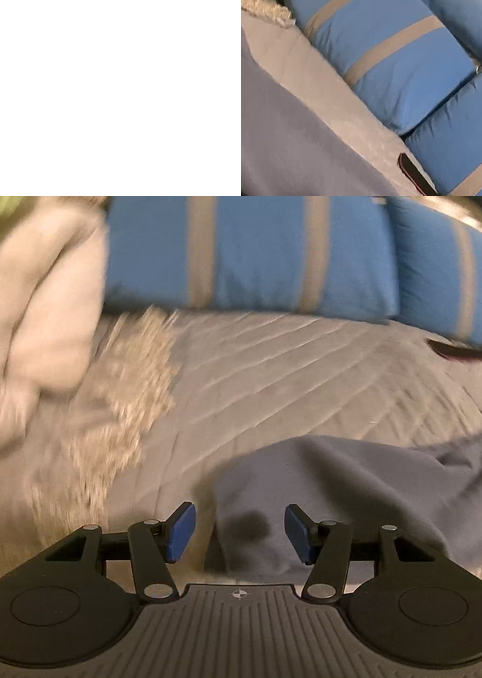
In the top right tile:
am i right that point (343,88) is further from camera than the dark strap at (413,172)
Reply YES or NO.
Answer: YES
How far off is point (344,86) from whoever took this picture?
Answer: 64.6 cm from the camera.
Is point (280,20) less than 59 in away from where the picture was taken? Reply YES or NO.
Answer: YES
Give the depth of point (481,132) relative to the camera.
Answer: Roughly 56.0 cm from the viewpoint.
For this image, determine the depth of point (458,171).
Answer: Maybe 54.1 cm.
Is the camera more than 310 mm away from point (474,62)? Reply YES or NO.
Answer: YES
